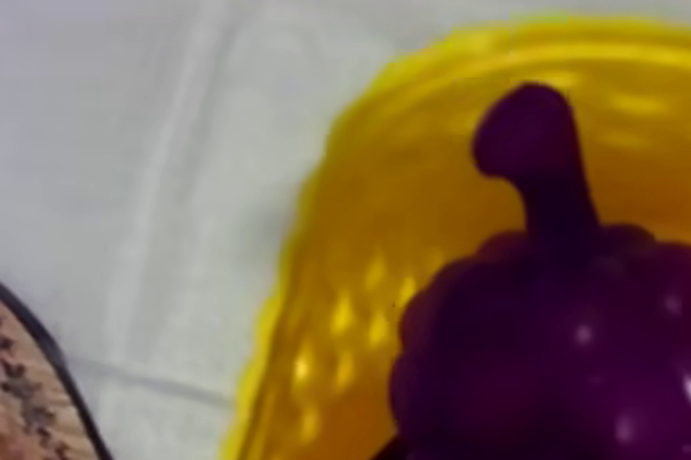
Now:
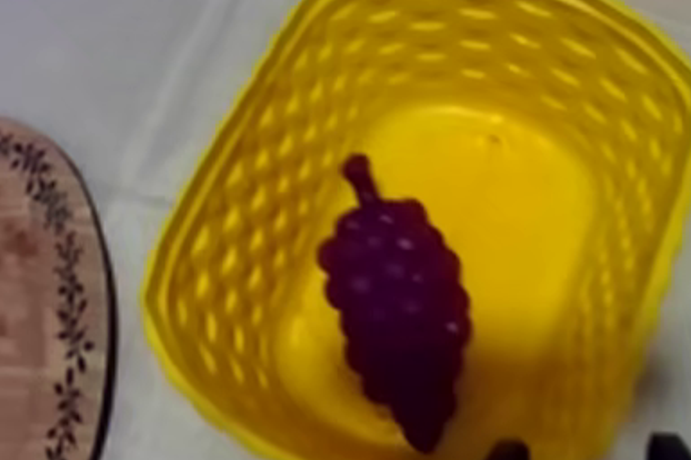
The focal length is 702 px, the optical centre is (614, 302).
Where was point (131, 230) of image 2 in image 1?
[141, 430]
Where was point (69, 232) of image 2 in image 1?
[57, 444]
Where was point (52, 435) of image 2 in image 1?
out of view
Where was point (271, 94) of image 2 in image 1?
[299, 334]
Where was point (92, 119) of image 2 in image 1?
[53, 257]
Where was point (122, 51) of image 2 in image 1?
[75, 143]
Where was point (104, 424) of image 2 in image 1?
out of view
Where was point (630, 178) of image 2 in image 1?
out of view
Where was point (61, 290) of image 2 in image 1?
out of view
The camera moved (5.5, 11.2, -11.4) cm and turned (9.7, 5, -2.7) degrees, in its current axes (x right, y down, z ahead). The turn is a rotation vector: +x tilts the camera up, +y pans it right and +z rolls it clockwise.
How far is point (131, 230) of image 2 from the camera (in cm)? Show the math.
Match in image 1: (141, 430)
Lens distortion: too large to triangulate
Estimated depth ≈ 30.3 cm
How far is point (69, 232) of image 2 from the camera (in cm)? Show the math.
Match in image 1: (57, 444)
Lens distortion: too large to triangulate
Estimated depth ≈ 28.4 cm
